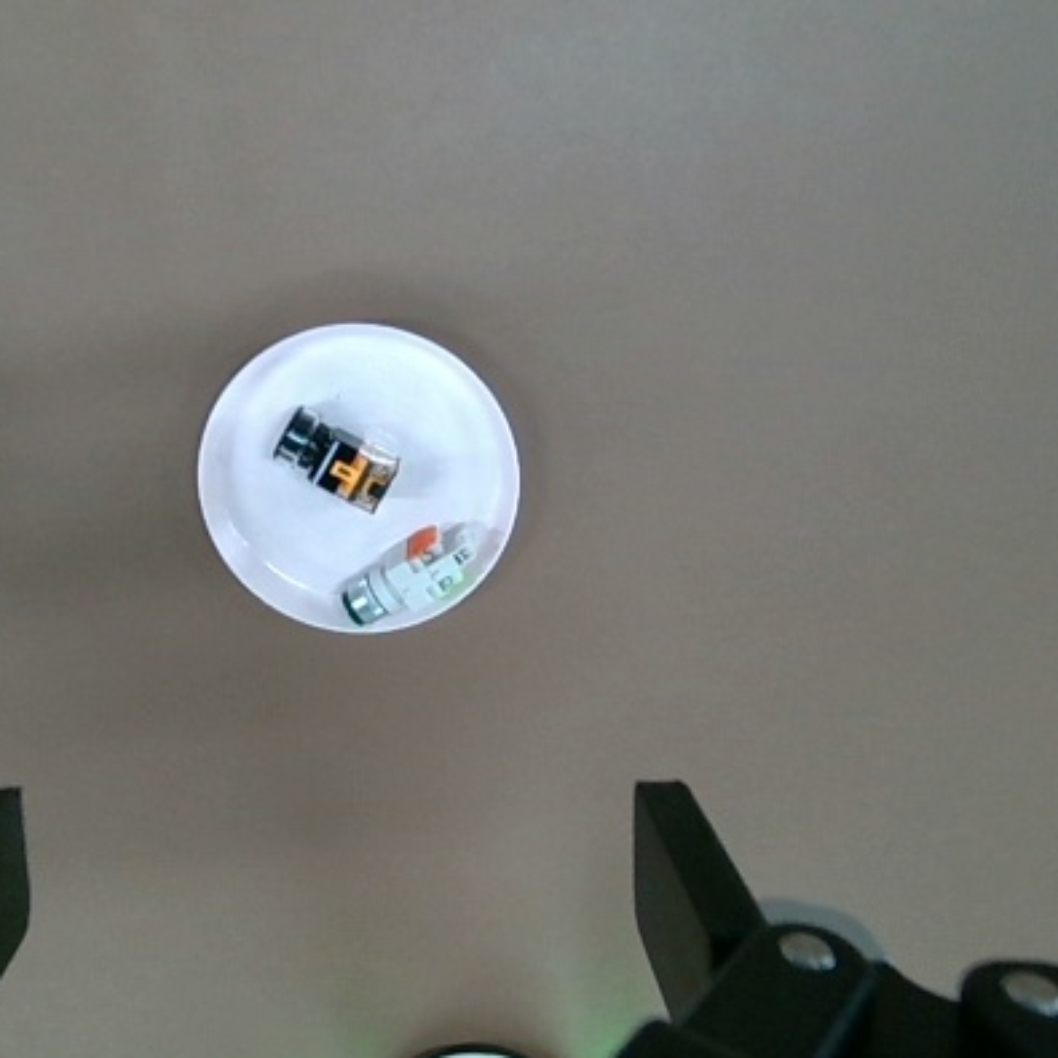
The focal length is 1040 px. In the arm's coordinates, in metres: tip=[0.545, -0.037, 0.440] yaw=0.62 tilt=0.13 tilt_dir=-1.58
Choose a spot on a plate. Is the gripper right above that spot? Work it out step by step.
Plate: pixel (381, 384)
Going straight down, the gripper lands at: (426, 365)
Gap right in the image ≈ -0.026 m
Gap up in the image ≈ -0.011 m
Image right, in the arm's axes = (cos(yaw), sin(yaw)) = (cos(0.62), sin(0.62)) = (0.814, 0.581)
Image up, in the arm's axes = (-sin(yaw), cos(yaw)) = (-0.581, 0.814)
Move = gap right · image right + gap up · image up = -0.026 · (0.814, 0.581) + (-0.011) · (-0.581, 0.814) = (-0.015, -0.024) m
Goal = tip + move = (0.545, -0.037) + (-0.015, -0.024) = (0.530, -0.061) m
Length of the move = √((-0.015)² + (-0.024)²) = 0.028 m
Lined up (within 0.02 m)? 0.028 ≥ 0.02, so no
